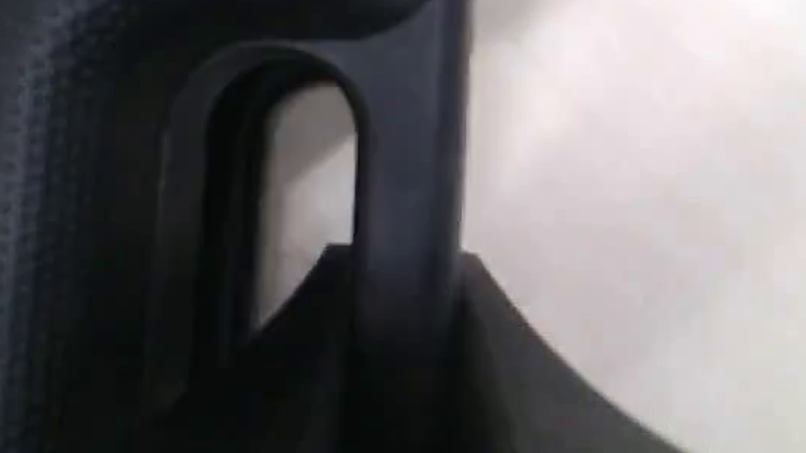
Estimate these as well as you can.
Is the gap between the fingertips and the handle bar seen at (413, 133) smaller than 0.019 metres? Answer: no
